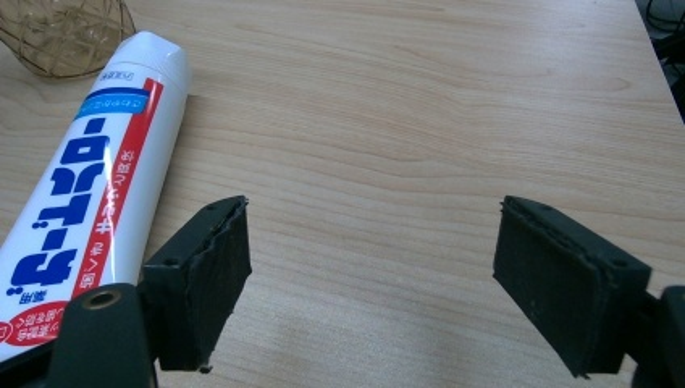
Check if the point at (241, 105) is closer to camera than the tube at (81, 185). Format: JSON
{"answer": false}
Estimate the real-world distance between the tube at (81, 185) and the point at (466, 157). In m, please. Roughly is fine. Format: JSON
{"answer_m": 0.17}
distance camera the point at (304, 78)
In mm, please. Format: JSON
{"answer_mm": 214}
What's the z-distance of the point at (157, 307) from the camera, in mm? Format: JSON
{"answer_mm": 64}
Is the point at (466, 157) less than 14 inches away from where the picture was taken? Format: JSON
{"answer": true}
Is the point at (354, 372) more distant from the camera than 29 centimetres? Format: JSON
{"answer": false}
